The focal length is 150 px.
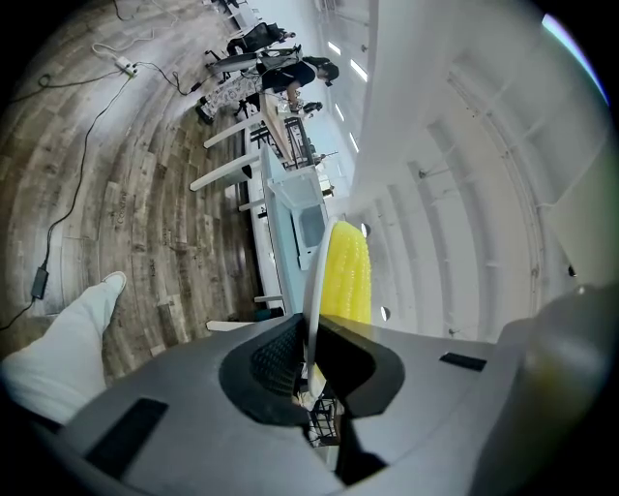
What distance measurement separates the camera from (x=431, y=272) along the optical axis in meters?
3.569

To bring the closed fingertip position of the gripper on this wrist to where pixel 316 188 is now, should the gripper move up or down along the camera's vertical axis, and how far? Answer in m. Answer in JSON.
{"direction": "up", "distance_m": 0.372}

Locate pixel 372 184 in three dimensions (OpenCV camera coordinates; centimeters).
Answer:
(223.9, -217.0, 467.2)

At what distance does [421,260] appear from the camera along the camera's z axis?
4.025 metres

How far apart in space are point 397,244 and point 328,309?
243.30 inches

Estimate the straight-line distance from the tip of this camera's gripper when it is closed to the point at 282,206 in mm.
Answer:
855

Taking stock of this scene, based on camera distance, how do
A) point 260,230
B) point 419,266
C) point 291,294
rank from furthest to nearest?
1. point 419,266
2. point 260,230
3. point 291,294

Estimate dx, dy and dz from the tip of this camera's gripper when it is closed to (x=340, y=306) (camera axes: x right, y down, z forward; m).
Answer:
(0.016, -0.008, -0.007)

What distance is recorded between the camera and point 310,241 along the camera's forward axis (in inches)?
42.65

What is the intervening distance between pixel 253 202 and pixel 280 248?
1.211 meters

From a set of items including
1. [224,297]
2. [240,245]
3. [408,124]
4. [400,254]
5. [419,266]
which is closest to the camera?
[224,297]

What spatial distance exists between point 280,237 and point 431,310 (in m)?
5.406

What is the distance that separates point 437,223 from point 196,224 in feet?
16.021

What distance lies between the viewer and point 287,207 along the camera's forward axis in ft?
3.227

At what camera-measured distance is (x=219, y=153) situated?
1.385 meters

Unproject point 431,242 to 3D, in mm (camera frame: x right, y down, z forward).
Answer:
(3406, -101, 3358)

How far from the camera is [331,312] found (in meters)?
0.101

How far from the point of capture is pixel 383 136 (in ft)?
8.502

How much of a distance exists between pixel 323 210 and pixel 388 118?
291.9cm

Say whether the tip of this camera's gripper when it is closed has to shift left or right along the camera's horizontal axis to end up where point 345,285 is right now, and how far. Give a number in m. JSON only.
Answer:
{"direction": "right", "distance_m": 0.020}

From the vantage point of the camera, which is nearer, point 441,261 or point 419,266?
point 441,261

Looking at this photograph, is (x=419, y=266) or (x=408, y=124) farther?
(x=419, y=266)

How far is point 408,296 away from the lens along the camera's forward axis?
4600mm

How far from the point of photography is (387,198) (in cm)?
522.5

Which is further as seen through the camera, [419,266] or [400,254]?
[400,254]

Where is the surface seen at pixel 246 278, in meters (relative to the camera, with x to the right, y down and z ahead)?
(-0.706, 0.362, 1.547)

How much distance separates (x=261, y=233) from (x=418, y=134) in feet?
13.352
